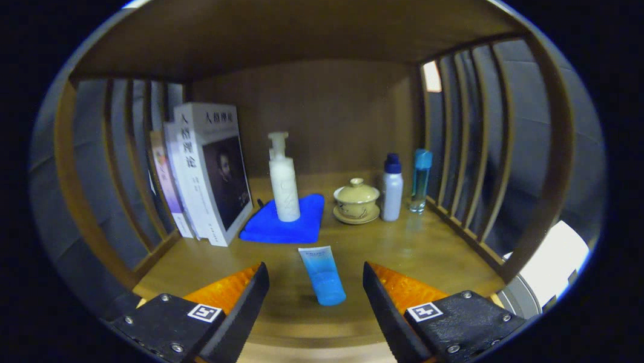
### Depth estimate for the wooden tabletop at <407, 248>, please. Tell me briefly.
Looking through the camera, the wooden tabletop at <407, 248> is about 0.272 metres away.

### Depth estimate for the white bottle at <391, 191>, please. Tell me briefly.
Looking through the camera, the white bottle at <391, 191> is about 0.321 metres away.

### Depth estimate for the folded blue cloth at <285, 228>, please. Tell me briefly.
Looking through the camera, the folded blue cloth at <285, 228> is about 0.317 metres away.

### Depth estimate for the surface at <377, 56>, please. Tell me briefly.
Looking through the camera, the surface at <377, 56> is about 0.305 metres away.

